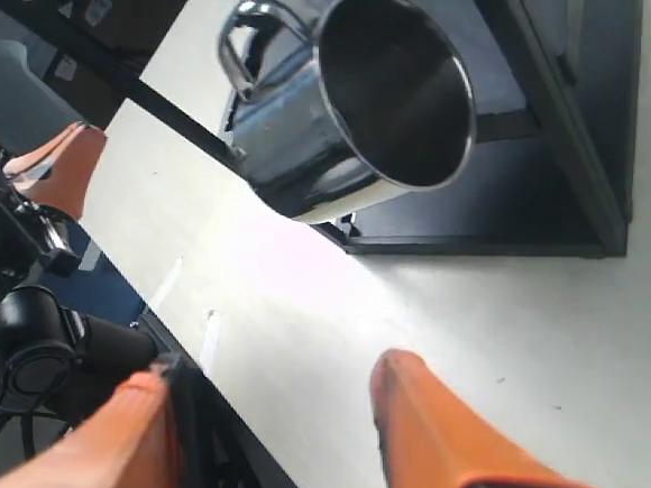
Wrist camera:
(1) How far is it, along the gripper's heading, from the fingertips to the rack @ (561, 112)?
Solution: 15.7 cm
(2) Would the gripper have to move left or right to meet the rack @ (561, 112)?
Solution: Right
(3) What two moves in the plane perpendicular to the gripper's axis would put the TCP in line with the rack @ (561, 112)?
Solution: 12.6 cm right; 4.0 cm up
